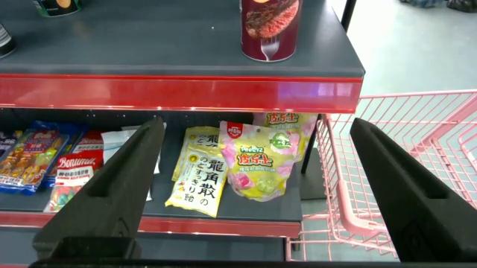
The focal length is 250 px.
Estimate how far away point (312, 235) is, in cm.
103.2
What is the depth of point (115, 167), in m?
0.092
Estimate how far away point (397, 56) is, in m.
2.024
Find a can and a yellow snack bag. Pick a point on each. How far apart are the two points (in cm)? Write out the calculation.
Can: pixel (270, 16), depth ≈ 24.1 cm
Yellow snack bag: pixel (258, 148), depth ≈ 52.2 cm
Gap in the image plane ≈ 14.8 cm
Depth gap = 52.2 - 24.1 = 28.1 cm
Distance = √(gap in the image plane² + depth gap²) = √(14.8² + 28.1²) = 31.8 cm
